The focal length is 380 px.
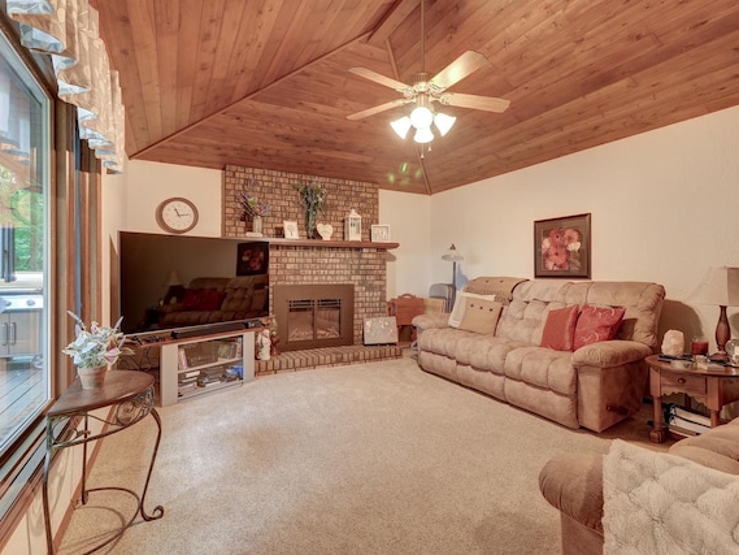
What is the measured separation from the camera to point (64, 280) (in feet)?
6.72

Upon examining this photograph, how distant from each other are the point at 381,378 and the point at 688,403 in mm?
2694

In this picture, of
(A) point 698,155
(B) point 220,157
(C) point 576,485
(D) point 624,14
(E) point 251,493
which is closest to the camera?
(C) point 576,485

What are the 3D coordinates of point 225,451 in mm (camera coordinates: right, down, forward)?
(-975, 1177, 2571)

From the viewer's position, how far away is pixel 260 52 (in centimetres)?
309

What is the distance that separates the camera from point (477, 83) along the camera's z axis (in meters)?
3.71

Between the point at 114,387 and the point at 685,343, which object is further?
the point at 685,343

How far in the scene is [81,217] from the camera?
229cm

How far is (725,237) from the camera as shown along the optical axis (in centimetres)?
308

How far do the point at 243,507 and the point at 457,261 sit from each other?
181 inches

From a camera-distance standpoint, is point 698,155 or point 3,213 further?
point 698,155

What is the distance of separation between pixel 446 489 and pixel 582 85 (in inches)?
137

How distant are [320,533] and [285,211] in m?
4.18

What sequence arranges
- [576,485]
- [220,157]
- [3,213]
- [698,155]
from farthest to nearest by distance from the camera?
[220,157], [698,155], [3,213], [576,485]

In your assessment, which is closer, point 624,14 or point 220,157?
point 624,14

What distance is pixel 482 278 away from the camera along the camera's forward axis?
4932mm

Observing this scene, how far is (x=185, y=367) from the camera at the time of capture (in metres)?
3.75

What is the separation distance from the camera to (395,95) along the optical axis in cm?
407

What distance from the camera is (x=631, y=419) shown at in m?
3.14

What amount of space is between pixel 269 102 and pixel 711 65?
380 cm

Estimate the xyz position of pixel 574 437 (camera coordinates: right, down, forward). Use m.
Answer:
(1.51, 1.18, 2.80)

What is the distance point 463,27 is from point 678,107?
195 cm

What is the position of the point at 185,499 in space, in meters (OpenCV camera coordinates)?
(-0.99, 1.19, 2.03)
